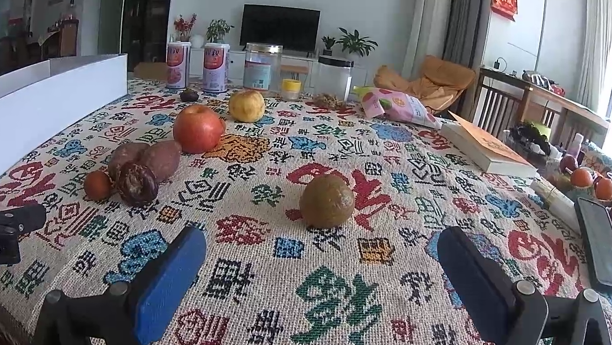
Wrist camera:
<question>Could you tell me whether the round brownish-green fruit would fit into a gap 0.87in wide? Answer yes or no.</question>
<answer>no</answer>
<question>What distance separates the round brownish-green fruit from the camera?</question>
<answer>9.1in</answer>
